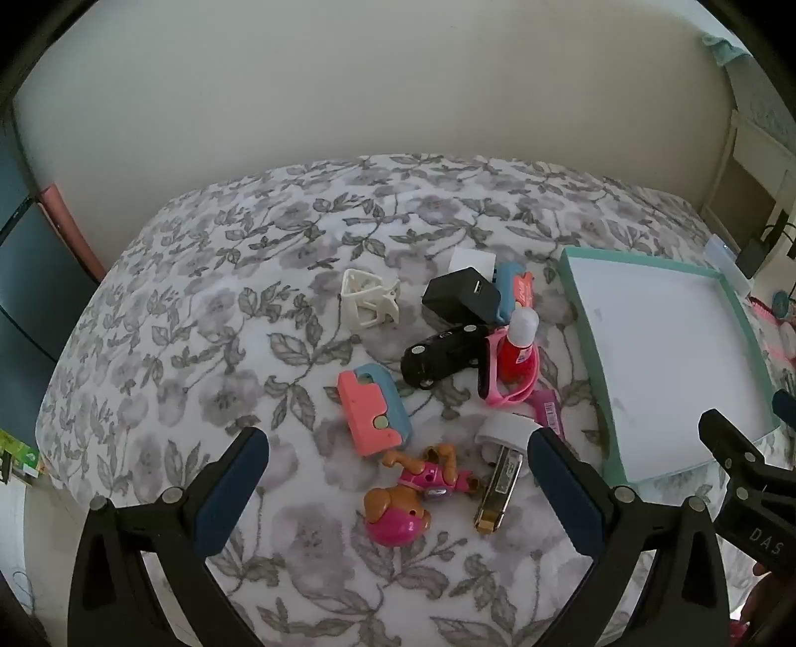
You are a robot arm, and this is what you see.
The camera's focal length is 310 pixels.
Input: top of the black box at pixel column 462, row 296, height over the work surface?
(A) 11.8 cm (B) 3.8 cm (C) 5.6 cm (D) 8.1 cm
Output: (C)
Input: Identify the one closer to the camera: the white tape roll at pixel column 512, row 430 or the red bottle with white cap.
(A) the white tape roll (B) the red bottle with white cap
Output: (A)
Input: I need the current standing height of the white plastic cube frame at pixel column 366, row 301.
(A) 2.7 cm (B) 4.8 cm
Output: (B)
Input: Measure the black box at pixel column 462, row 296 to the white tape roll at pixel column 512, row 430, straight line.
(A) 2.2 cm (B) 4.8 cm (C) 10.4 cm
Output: (C)
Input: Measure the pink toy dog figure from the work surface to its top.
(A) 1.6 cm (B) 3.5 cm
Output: (B)
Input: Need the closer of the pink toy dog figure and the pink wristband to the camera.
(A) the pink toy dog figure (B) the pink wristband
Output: (A)
